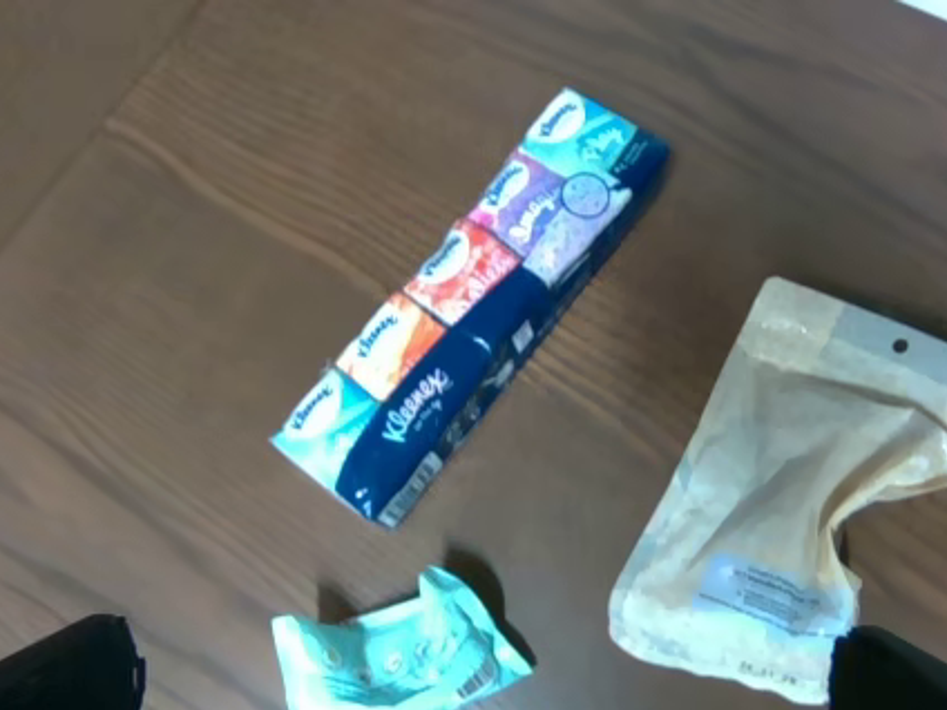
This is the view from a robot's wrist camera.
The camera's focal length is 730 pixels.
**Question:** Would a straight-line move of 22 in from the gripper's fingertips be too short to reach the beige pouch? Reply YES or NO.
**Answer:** NO.

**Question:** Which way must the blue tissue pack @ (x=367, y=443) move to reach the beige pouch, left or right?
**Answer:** Right.

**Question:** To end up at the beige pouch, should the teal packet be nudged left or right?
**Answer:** Right.

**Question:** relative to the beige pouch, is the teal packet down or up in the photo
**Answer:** Down.

